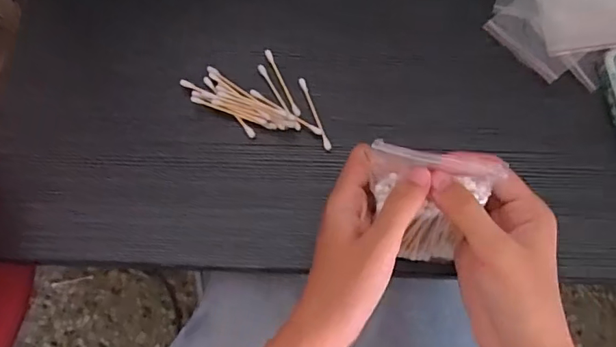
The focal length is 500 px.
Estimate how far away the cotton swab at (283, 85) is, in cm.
41.8
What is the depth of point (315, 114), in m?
0.40
